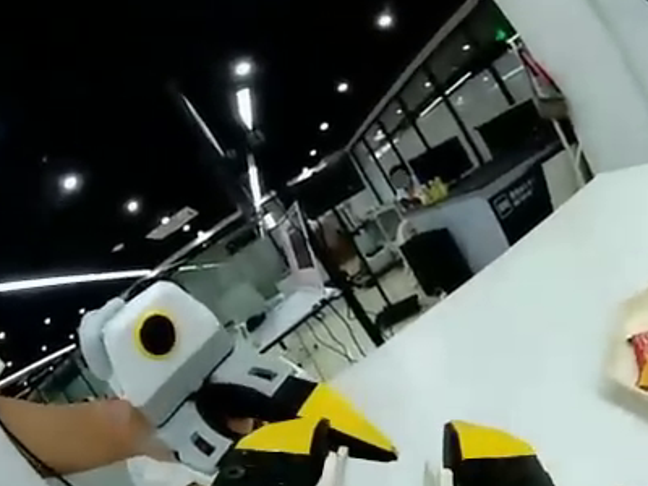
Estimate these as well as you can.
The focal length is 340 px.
camera depth of the point at (389,135): 5407 mm
the point at (618,96) vs the point at (187,337) farther: the point at (618,96)
estimated depth of the point at (498,18): 2735 mm
the point at (389,135) → the point at (187,337) length: 5652 mm
the point at (157,362) distance from viewpoint: 171 mm
farther target (the point at (260,399), the point at (600,298)): the point at (600,298)
